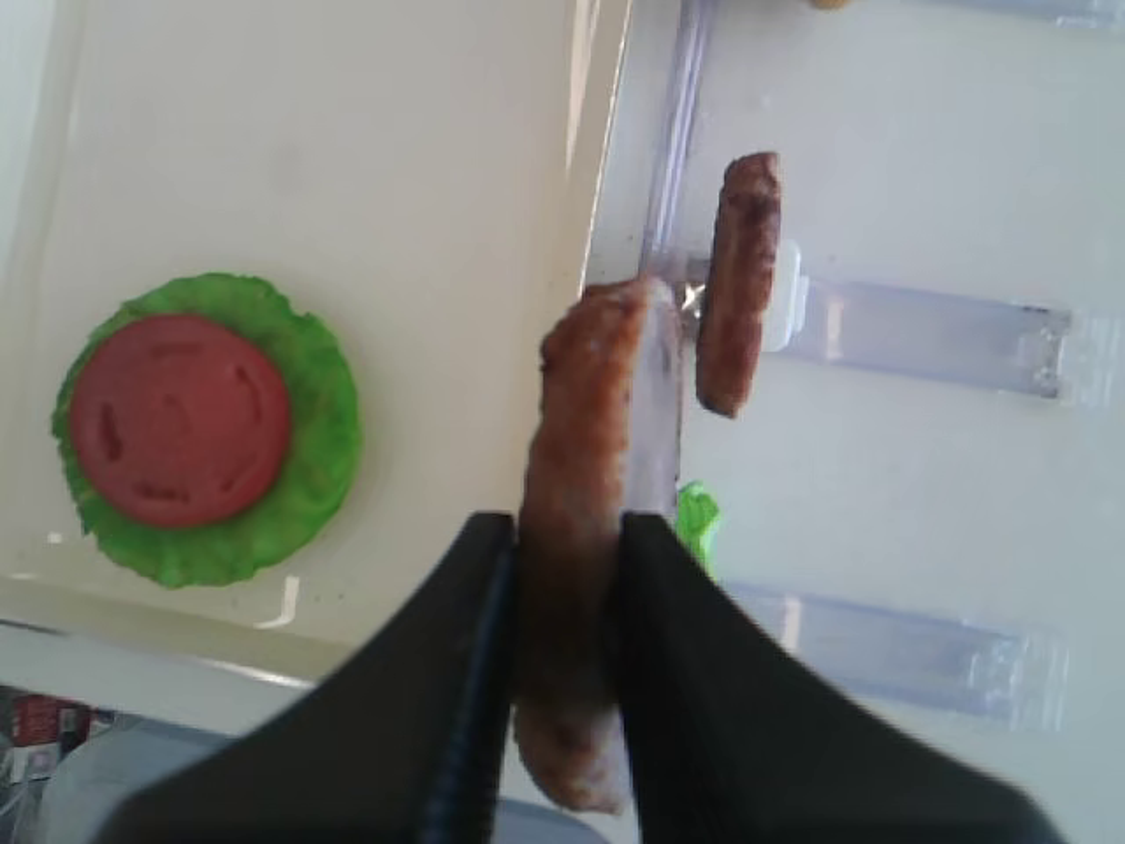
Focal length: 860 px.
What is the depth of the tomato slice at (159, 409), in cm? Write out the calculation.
Real size ≈ 8.5 cm
Edges: (87, 361), (272, 484)
Apparent size = sqrt((272 - 87)^2 + (484 - 361)^2) = 222 px
Depth = focal length * real size / apparent size = 860 * 8.5 / 222 = 32.9 cm
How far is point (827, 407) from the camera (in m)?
0.336
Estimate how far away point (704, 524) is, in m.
0.266
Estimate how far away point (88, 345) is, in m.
0.335
